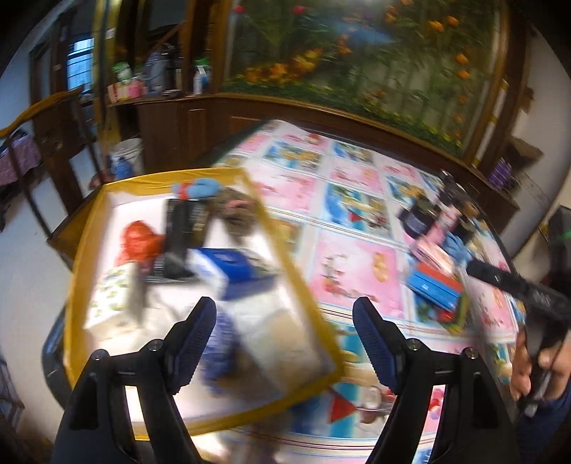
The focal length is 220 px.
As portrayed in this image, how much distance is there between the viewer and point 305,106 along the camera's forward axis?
3.730 feet

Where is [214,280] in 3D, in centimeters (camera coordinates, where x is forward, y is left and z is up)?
(16.3, 5.5, -3.2)

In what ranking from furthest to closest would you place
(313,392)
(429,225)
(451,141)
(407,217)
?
(451,141), (407,217), (429,225), (313,392)

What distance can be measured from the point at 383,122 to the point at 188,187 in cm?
132.3

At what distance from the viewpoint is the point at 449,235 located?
30.9 centimetres

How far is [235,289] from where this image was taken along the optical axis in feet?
0.549

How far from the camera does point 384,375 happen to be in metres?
0.066

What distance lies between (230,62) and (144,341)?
161.2 cm

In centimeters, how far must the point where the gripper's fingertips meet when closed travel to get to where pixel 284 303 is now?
9.8

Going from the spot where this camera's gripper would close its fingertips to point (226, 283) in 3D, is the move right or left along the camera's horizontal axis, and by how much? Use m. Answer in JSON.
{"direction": "left", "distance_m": 0.044}

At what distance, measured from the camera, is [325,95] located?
114.9 cm

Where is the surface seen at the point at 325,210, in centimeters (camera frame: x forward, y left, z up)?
(36.2, -6.8, 4.9)

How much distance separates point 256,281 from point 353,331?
4.90 inches

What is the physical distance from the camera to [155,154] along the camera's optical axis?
1.408 metres

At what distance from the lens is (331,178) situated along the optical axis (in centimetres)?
44.8

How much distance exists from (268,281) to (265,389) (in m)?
0.100

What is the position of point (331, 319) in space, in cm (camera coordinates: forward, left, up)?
(22.6, -5.1, -8.8)

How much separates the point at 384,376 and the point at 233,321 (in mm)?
141

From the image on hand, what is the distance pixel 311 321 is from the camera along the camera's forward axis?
0.193 metres

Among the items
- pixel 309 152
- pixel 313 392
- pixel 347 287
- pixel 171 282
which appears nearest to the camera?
pixel 313 392

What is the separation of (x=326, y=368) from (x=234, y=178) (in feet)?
0.981

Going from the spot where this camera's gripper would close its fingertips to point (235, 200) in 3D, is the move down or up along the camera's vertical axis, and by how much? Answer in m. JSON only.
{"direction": "up", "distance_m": 0.084}

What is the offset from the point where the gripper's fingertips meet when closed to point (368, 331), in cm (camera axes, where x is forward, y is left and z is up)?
(-4.4, -3.7, -0.6)

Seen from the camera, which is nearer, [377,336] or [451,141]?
[377,336]

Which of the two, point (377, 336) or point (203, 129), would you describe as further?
point (203, 129)

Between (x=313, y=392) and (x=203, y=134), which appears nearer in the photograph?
(x=313, y=392)

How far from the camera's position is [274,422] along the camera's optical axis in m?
0.142
